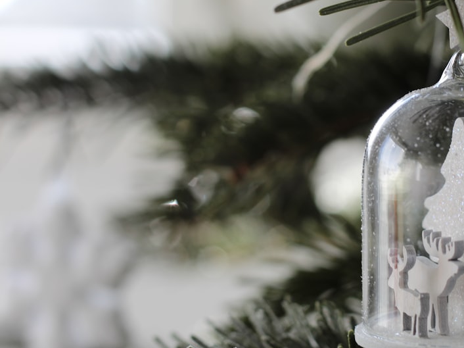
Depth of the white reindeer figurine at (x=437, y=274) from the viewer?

The depth of the white reindeer figurine at (x=437, y=274) is 306 millimeters.

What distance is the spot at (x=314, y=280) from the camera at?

The camera sees the spot at (x=314, y=280) at a depth of 386 millimeters.

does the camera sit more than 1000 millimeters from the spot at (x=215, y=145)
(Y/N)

N.

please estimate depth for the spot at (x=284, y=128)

The estimated depth of the spot at (x=284, y=128) from the camera is 420 millimeters.

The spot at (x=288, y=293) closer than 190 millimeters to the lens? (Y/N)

N.

